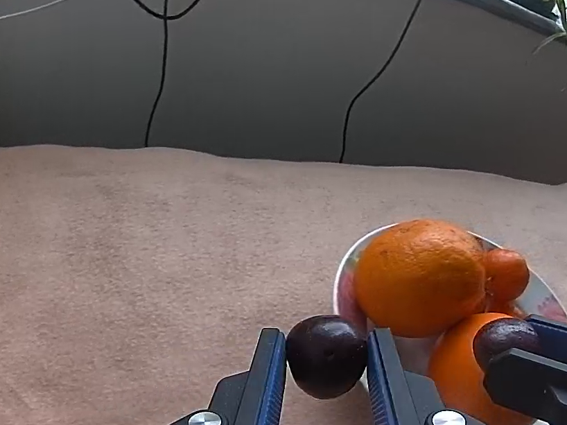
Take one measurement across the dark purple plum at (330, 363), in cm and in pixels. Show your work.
Actual size ≈ 2.4 cm
Edge pixels: (315, 316), (341, 395)
Size in the image = √((341 - 315)² + (395 - 316)²) = 83 px
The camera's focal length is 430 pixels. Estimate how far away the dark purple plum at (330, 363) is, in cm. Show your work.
Depth = focal length · actual size / size in the image = 430 · 2.4 / 83 = 12.4 cm
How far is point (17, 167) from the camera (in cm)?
26.3
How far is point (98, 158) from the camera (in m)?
0.30
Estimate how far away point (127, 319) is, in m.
0.21
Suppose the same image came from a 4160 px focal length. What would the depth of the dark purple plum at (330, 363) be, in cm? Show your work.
Depth = focal length · actual size / size in the image = 4160 · 2.4 / 83 = 120.3 cm
